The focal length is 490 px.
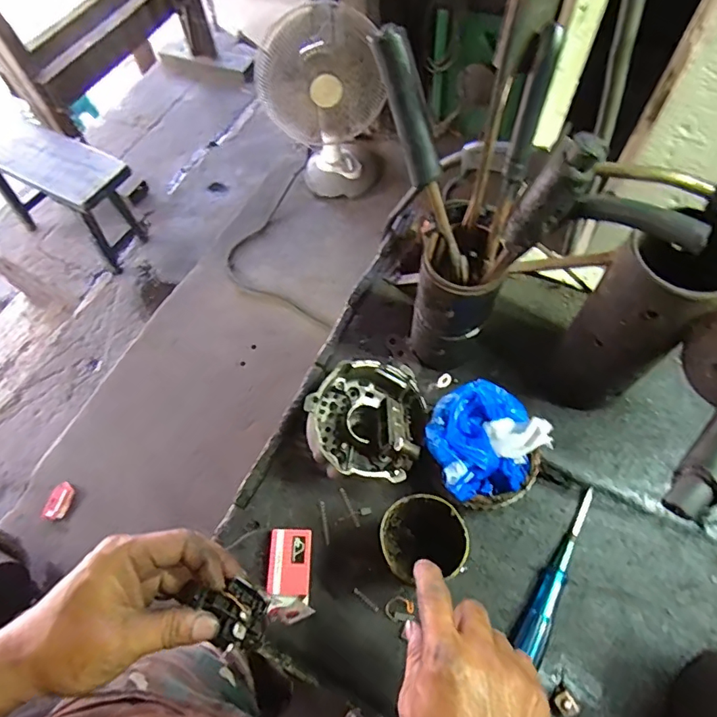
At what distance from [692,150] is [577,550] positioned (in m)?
0.489

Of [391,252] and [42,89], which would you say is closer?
[391,252]

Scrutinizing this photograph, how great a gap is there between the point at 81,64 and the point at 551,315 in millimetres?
2256

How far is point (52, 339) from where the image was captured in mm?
1960

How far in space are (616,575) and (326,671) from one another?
30.7 centimetres

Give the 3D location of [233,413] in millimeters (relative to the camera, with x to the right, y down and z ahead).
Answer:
(-397, 174, 1537)

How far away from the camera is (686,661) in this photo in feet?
1.487

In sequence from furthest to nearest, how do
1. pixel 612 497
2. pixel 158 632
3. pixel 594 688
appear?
pixel 612 497
pixel 594 688
pixel 158 632

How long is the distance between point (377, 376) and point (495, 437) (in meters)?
0.137

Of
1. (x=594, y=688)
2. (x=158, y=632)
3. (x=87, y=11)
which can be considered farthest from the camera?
(x=87, y=11)

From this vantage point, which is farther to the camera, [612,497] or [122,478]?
[122,478]

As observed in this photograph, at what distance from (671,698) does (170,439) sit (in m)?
1.373

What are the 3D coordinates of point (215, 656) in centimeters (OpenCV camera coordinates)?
(-17.0, 35.3, 57.4)

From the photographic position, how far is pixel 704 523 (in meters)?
0.500

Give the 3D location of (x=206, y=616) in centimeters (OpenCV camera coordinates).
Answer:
(-10.1, 17.2, 32.3)

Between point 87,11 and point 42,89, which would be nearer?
point 42,89

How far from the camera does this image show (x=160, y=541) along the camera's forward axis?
1.076 feet

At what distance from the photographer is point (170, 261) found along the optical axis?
6.777 feet

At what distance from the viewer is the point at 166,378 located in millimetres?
1547

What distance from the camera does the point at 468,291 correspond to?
0.442m

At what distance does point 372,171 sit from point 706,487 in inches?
69.47

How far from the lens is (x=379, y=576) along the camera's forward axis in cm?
50.6

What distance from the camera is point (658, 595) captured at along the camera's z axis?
47.9 cm
